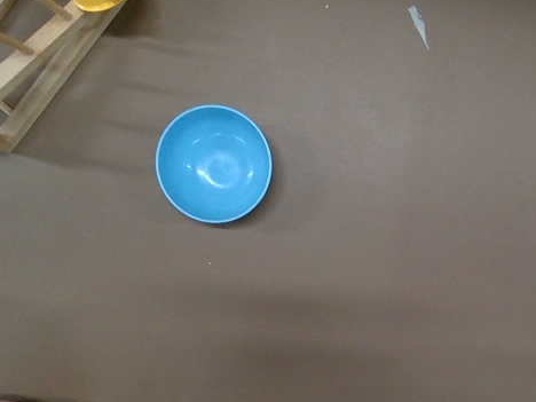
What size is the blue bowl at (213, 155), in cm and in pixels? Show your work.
Physical size: about 13.6 cm
Edges: (214, 105), (214, 222)
Size in the image = 222 - 105 = 117 px
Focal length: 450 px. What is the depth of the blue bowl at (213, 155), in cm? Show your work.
Depth = focal length * physical size / size in the image = 450 * 13.6 / 117 = 52.3 cm
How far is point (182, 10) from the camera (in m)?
0.534
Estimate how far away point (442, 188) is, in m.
0.567
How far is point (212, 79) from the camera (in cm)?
54.6
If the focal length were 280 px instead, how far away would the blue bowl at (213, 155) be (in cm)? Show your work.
Depth = focal length * physical size / size in the image = 280 * 13.6 / 117 = 32.5 cm
